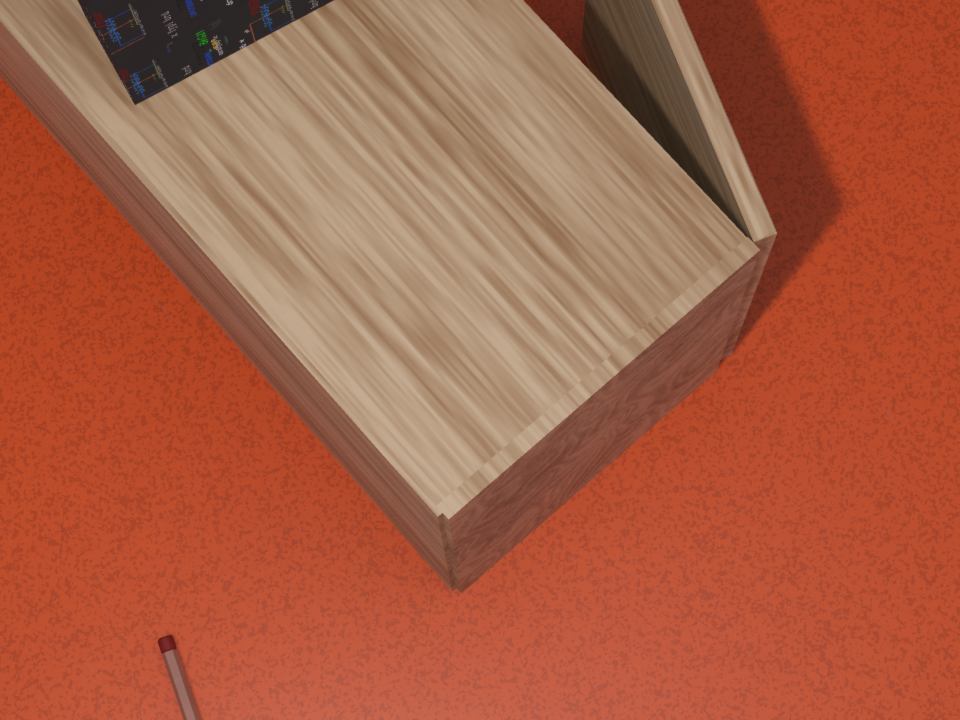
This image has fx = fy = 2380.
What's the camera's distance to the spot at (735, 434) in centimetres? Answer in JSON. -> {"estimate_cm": 158}
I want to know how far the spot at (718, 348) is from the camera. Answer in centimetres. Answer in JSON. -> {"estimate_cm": 151}
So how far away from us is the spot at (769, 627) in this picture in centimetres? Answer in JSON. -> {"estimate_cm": 155}
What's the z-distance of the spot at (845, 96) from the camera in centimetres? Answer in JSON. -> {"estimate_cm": 163}
